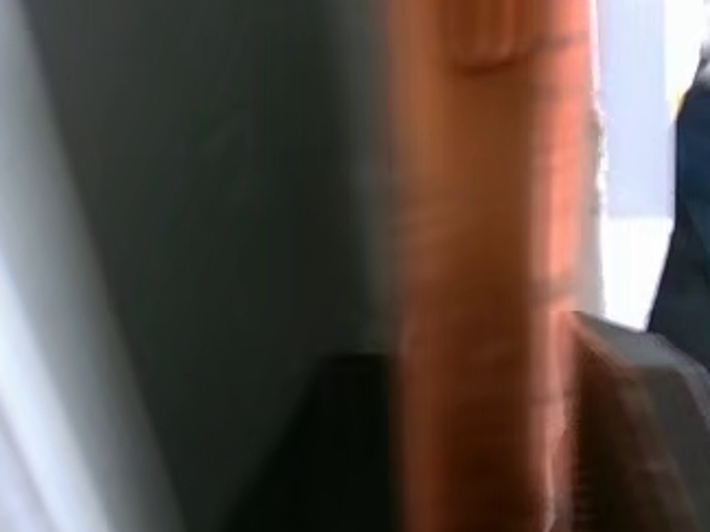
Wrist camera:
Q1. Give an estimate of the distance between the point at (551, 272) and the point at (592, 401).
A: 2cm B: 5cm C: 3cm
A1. A

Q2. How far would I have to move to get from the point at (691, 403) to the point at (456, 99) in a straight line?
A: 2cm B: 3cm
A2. B

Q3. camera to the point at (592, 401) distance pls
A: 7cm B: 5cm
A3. A

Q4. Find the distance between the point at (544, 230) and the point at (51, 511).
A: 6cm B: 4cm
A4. B

